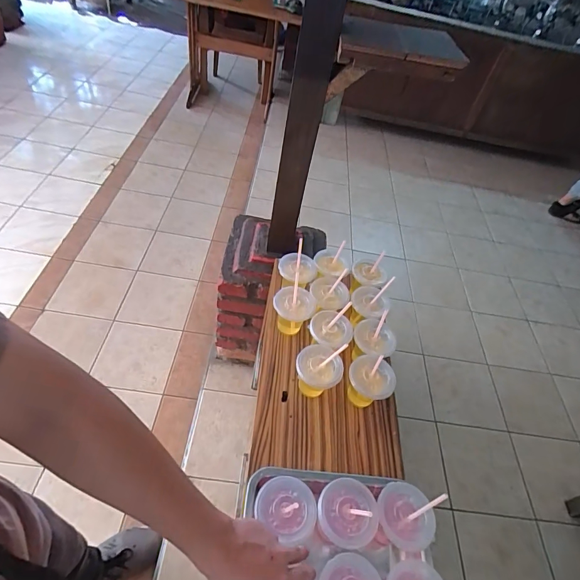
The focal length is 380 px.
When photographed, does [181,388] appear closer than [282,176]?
No

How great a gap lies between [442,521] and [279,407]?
0.84 m

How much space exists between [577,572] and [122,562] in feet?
4.46

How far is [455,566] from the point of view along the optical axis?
1131 millimetres

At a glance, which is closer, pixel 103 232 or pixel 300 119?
pixel 300 119

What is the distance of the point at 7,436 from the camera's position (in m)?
0.32

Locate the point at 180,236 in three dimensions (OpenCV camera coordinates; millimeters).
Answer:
(-579, -280, 1988)

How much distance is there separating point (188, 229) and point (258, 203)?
41.3cm

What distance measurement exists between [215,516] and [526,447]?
1.43 metres

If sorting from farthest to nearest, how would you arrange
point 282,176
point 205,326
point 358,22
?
point 205,326
point 282,176
point 358,22

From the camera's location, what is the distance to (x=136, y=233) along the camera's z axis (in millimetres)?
1945

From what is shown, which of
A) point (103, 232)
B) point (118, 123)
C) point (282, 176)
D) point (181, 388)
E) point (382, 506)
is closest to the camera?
point (382, 506)

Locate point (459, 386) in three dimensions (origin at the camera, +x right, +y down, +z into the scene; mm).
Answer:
(691, 394, 1536)

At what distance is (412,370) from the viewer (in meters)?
1.55

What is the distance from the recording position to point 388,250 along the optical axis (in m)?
1.98

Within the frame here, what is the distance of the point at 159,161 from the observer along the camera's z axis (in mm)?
2332

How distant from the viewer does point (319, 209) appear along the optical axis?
7.167 feet

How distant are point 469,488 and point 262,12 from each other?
2.67 metres

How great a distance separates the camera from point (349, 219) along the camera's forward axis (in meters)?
2.16

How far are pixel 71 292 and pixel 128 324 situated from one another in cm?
31.9

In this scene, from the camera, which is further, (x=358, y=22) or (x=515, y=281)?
(x=515, y=281)

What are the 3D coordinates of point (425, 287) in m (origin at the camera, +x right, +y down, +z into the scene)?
(0.674, -0.011, 1.875)

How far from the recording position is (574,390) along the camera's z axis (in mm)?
1602
